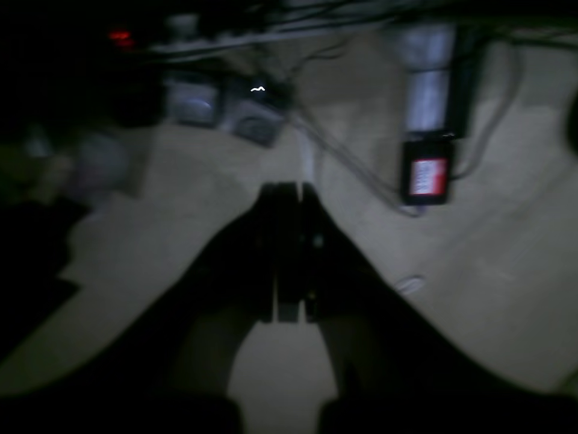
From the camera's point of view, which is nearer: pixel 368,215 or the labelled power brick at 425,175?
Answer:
the labelled power brick at 425,175
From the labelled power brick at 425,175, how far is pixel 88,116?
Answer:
70.1 cm
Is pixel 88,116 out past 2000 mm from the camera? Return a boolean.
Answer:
false
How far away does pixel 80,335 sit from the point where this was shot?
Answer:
106.7 cm
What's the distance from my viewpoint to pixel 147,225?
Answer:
83.7 cm
